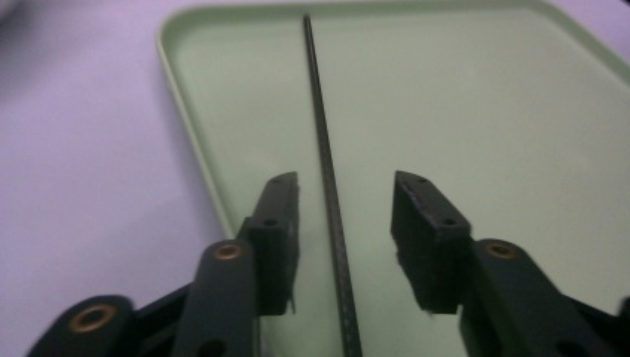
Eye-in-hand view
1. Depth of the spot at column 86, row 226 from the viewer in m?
About 0.119m from the camera.
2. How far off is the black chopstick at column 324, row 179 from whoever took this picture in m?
Close to 0.153m.
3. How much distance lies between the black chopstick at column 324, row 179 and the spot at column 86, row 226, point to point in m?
That's roughly 0.097m.
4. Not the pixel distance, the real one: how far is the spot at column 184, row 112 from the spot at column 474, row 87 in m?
It's about 0.194m.
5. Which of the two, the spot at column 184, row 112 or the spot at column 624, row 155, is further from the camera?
The spot at column 624, row 155 lies farther out.
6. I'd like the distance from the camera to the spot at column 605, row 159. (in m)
Its depth is about 0.222m.
